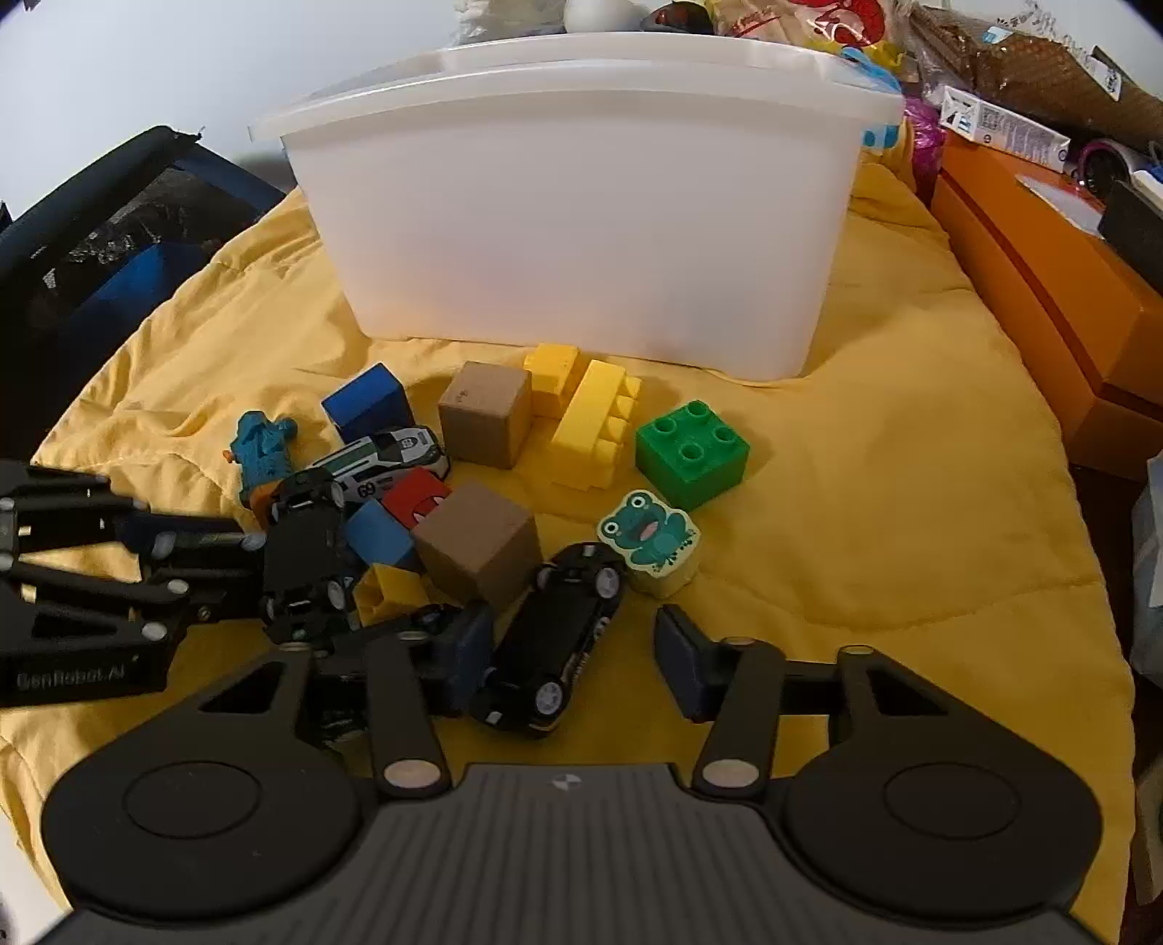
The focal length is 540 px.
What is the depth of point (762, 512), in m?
0.18
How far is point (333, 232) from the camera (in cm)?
21.4
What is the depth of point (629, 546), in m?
0.16
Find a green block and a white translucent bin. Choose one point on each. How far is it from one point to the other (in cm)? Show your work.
Green block: pixel (692, 457), depth ~ 18.0 cm
White translucent bin: pixel (644, 195), depth ~ 16.7 cm
Offset across the image ~ 9.3 cm
Depth offset = 18.0 - 16.7 = 1.3 cm
Distance = sqrt(offset across the image**2 + depth offset**2) = sqrt(9.3**2 + 1.3**2) = 9.4 cm
